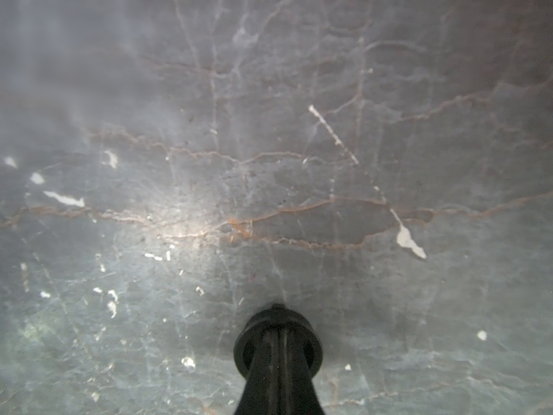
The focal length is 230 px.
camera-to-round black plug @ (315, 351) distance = 9 cm
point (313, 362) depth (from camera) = 9 cm
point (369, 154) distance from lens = 8 cm
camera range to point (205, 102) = 7 cm
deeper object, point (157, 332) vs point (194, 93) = Point (157, 332)
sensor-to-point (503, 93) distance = 7 cm
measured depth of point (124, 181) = 8 cm
